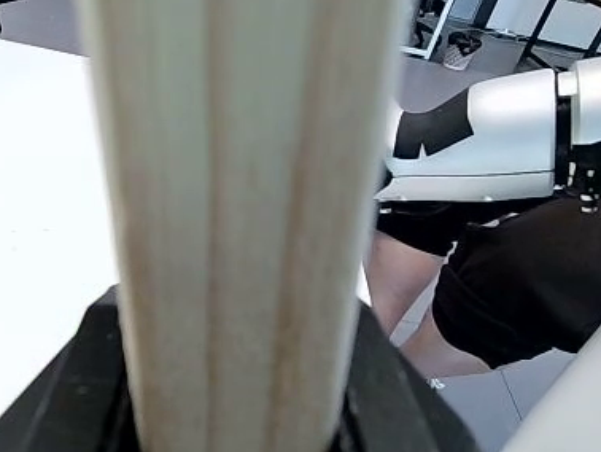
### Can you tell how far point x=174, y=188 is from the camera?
Roughly 4.9 cm.

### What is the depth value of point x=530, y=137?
Roughly 33.1 cm.

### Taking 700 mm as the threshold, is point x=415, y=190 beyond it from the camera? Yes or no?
No.

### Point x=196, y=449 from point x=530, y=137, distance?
Roughly 32.4 cm.

